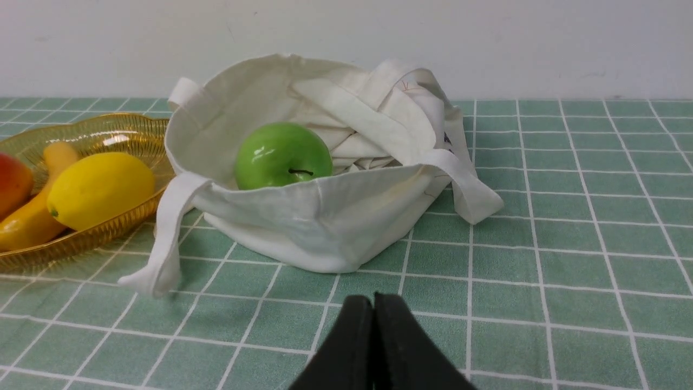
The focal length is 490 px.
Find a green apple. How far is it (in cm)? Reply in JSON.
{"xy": [283, 156], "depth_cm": 39.0}
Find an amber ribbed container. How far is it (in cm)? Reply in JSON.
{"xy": [102, 127], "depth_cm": 56.1}
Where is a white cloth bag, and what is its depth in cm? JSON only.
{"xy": [325, 222], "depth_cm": 31.3}
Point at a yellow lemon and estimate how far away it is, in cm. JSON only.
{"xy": [100, 188], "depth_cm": 40.5}
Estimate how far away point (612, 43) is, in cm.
55.3
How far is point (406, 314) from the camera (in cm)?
10.1
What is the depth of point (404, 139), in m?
0.43
